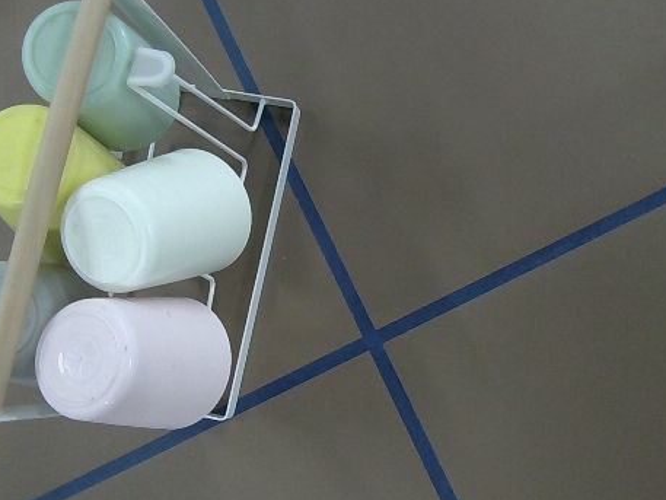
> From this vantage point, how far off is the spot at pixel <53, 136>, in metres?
0.33 m
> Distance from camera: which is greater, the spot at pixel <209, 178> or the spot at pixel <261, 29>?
The spot at pixel <261, 29>
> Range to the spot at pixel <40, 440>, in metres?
0.49 m
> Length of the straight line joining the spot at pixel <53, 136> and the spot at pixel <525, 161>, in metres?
0.29 m
